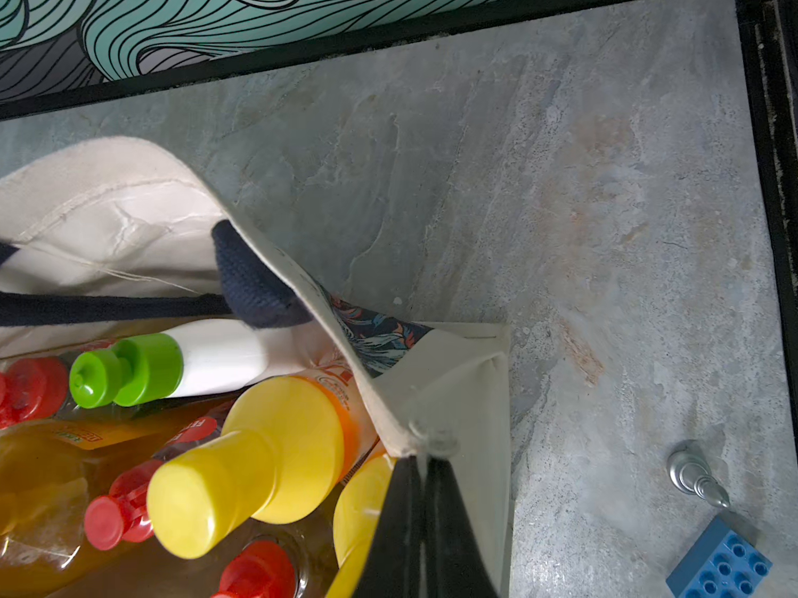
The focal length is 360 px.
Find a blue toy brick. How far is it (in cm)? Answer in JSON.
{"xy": [719, 559], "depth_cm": 25.9}
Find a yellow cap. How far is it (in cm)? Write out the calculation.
Pixel: (253, 457)
Edges: (182, 453), (241, 524)
Size in the image = √((241 - 182)² + (524 - 453)²) = 92 px
Actual size ≈ 3.0 cm
Distance from the camera = focal length × actual size / size in the image = 360 × 3.0 / 92 = 11.7 cm
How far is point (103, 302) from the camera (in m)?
0.183
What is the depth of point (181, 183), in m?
0.148
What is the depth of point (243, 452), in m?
0.128
